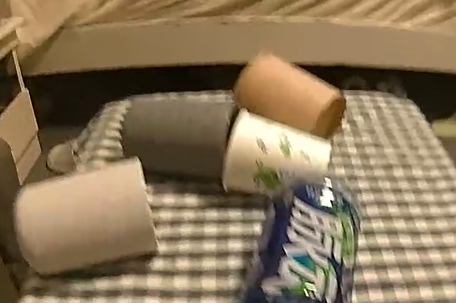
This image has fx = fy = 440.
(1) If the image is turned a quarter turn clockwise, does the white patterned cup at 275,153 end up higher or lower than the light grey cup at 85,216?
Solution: Lower.
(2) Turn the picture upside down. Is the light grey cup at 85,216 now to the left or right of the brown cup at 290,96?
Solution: Right.
